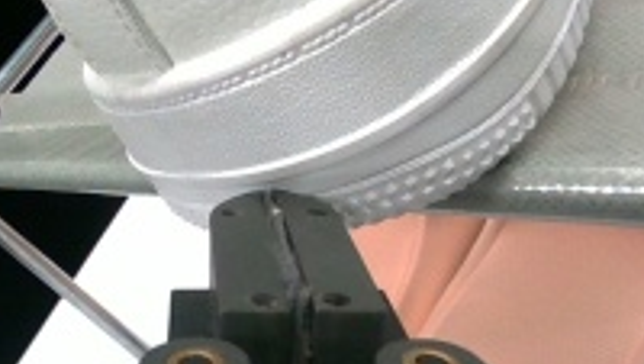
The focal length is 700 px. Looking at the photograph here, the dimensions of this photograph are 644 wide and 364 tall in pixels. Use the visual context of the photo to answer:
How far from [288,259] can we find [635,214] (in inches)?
1.96

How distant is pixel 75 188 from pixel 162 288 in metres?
0.265

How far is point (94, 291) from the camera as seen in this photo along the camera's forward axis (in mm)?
496

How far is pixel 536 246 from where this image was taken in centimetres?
30.0

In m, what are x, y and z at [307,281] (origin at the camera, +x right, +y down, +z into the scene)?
(-0.002, 0.012, 0.085)

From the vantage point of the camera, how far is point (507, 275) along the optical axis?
0.965 ft

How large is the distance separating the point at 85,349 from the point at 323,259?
41.3cm

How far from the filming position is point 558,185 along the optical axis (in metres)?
0.115

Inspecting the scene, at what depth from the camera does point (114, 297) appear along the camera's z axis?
480 mm

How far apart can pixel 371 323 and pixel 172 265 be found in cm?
40.6

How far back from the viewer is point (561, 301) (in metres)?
0.276

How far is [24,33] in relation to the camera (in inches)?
44.32

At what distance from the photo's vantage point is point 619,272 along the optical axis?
27.5 centimetres

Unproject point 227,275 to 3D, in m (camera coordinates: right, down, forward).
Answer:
(-0.012, 0.012, 0.085)

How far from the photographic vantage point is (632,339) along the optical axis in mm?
255

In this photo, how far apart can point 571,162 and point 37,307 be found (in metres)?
1.208

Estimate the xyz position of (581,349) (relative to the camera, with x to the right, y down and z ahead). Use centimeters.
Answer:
(8.9, 5.9, 25.9)
